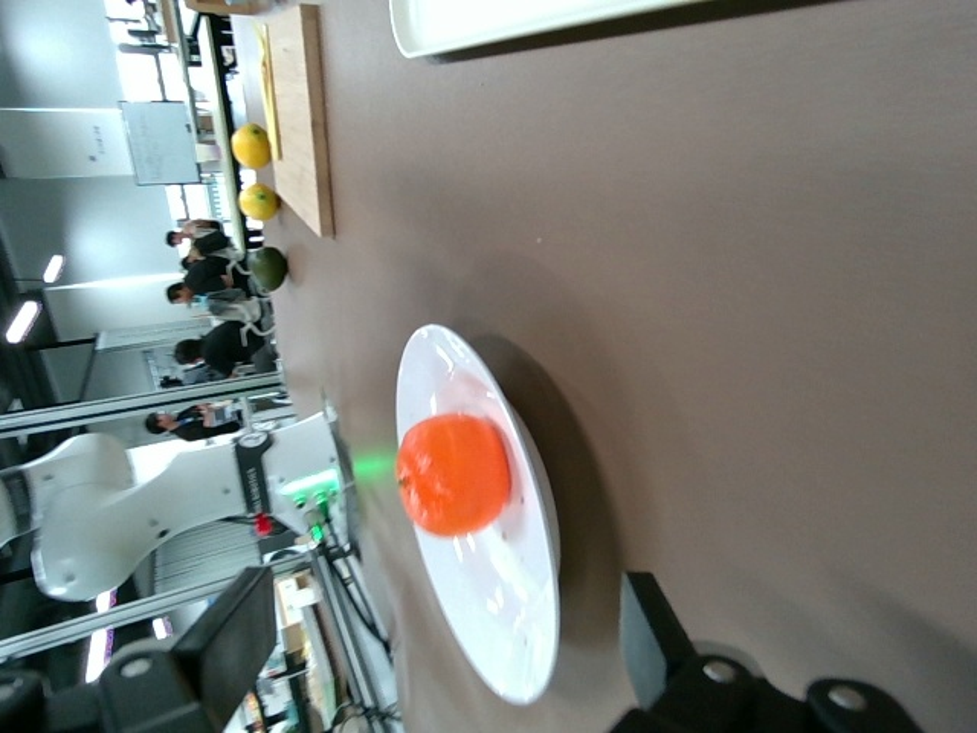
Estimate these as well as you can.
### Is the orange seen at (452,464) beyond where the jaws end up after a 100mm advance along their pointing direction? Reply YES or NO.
YES

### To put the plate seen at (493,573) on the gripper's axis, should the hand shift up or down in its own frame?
Move down.

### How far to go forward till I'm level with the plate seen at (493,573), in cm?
Close to 19.7cm.

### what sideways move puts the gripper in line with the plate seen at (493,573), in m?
0.014m to the right, approximately.

